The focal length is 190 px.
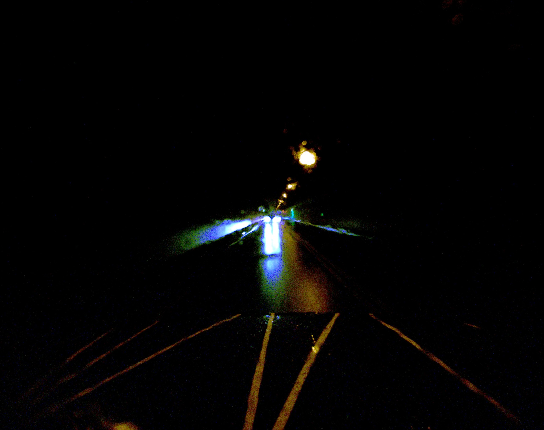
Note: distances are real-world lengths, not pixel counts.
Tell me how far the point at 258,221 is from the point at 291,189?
1580 centimetres

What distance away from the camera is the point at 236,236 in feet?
45.8

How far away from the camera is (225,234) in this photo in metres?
13.3

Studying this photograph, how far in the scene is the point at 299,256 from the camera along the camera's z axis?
741 centimetres

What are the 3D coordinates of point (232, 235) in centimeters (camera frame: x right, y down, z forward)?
(-306, 139, 1432)

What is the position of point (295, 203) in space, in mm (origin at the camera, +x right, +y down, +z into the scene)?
(6527, -3860, 56366)

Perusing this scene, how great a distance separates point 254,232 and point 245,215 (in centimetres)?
590

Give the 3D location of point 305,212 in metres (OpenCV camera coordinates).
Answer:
(6.99, -1.05, 40.63)

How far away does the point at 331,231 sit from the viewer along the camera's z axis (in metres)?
16.7

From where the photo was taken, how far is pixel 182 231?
740 centimetres

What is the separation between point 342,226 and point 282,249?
37.6ft

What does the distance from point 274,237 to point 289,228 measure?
28.6 ft

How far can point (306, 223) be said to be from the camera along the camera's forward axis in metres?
29.8

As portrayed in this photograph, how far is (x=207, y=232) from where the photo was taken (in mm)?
10073

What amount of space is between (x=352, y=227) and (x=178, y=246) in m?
13.8

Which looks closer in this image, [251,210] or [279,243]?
[279,243]

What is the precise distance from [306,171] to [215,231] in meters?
8.40

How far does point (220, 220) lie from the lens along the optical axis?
505 inches

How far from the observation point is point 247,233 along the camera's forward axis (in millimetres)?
16354
